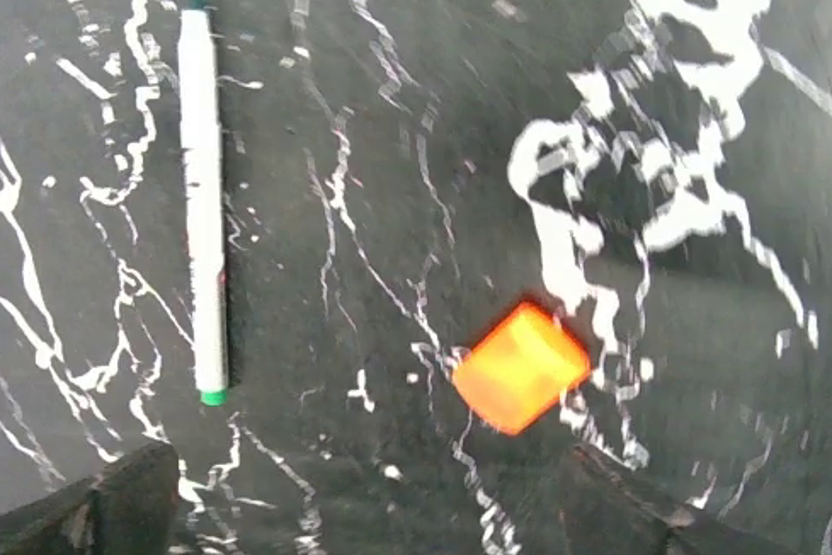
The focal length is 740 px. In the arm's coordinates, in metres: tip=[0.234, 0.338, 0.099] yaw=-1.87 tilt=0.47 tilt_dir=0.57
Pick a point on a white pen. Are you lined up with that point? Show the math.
White pen: pixel (210, 198)
Where the gripper would land: (476, 290)
Gap right in the image ≈ -0.081 m
Gap up in the image ≈ 0.020 m
Image right, in the arm's axes = (cos(yaw), sin(yaw)) = (cos(-1.87), sin(-1.87)) = (-0.295, -0.956)
Image up, in the arm's axes = (-sin(yaw), cos(yaw)) = (0.956, -0.295)
Move = gap right * image right + gap up * image up = -0.081 * (-0.295, -0.956) + 0.020 * (0.956, -0.295) = (0.043, 0.072) m
Target = tip + move = (0.234, 0.338) + (0.043, 0.072) = (0.277, 0.410) m
Distance to move = sqrt(0.043^2 + 0.072^2) = 0.084 m
Lined up (within 0.02 m)? 0.084 >= 0.02, so no
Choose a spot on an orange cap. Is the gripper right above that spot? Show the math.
Orange cap: pixel (519, 366)
Where the gripper would land: (476, 290)
Gap right in the image ≈ 0.016 m
Gap up in the image ≈ -0.016 m
Image right, in the arm's axes = (cos(yaw), sin(yaw)) = (cos(-1.87), sin(-1.87)) = (-0.295, -0.956)
Image up, in the arm's axes = (-sin(yaw), cos(yaw)) = (0.956, -0.295)
Move = gap right * image right + gap up * image up = 0.016 * (-0.295, -0.956) + (-0.016) * (0.956, -0.295) = (-0.020, -0.011) m
Target = tip + move = (0.234, 0.338) + (-0.020, -0.011) = (0.214, 0.327) m
Distance to move = sqrt((-0.020)^2 + (-0.011)^2) = 0.023 m
Lined up (within 0.02 m)? 0.023 >= 0.02, so no
